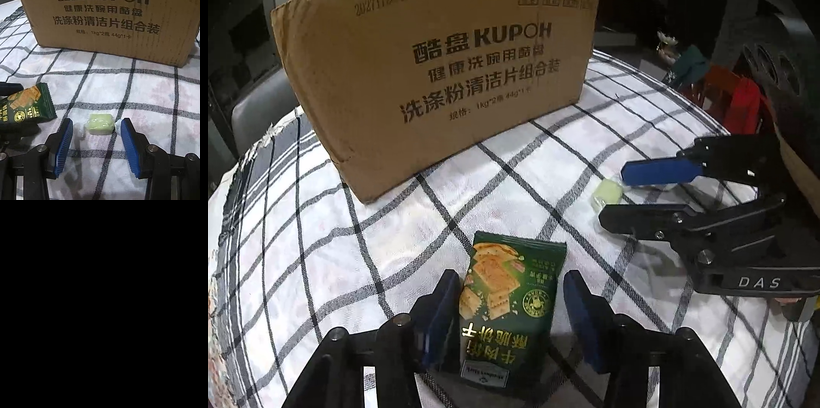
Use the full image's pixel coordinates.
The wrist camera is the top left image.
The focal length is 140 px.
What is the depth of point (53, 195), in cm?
9.3
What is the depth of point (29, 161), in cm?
6.3
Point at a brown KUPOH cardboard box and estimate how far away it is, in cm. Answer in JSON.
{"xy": [112, 11], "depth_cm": 13.7}
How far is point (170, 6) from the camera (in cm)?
10.9
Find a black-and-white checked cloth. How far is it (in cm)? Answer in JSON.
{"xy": [196, 109], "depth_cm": 13.0}
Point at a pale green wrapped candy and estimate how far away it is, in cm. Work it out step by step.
Location: (100, 123)
Endpoints: (84, 124), (114, 124)
Size in pixels = 114 - 84 = 30 px
Physical size ≈ 2.8 cm
Depth = focal length × physical size / size in pixels = 140 × 2.8 / 30 = 13.1 cm
